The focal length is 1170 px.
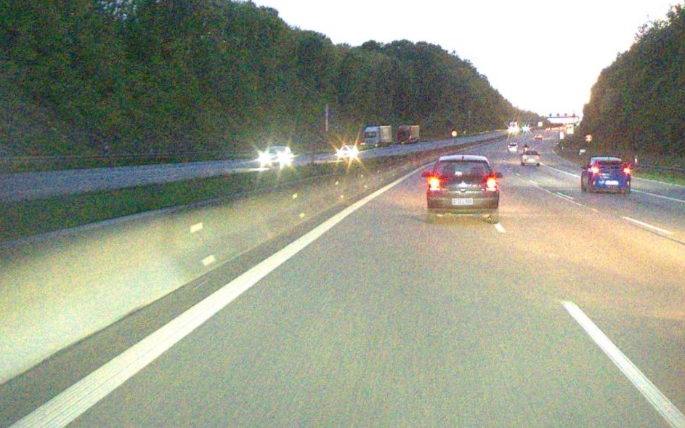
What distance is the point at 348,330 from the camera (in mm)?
10127

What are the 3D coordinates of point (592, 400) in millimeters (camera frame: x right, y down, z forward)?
(1551, 1107, 7242)

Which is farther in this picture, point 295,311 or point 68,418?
point 295,311

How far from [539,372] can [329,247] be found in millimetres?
10691

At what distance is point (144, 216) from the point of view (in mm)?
12339

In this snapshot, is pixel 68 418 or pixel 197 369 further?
pixel 197 369

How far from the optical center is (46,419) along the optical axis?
6.77 metres

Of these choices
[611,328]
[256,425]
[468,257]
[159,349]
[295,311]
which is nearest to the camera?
[256,425]

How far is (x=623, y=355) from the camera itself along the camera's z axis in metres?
8.91

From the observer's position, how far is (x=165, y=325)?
406 inches

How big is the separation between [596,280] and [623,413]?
23.9 feet

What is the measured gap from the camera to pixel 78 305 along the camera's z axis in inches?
383

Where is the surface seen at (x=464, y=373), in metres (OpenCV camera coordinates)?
(0.85, 1.05, 8.18)

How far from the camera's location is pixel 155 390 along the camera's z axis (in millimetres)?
7589

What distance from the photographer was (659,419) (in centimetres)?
678

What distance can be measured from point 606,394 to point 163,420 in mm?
2784

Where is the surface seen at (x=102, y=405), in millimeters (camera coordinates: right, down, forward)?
(-1407, 1072, 7108)

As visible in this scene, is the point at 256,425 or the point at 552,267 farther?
the point at 552,267

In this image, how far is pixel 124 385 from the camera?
7694mm

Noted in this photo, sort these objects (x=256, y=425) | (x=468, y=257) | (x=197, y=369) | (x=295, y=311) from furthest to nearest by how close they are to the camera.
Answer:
(x=468, y=257) → (x=295, y=311) → (x=197, y=369) → (x=256, y=425)

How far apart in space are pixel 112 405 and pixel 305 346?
8.29 ft

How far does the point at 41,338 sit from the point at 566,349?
3970mm

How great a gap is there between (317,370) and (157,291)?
409cm
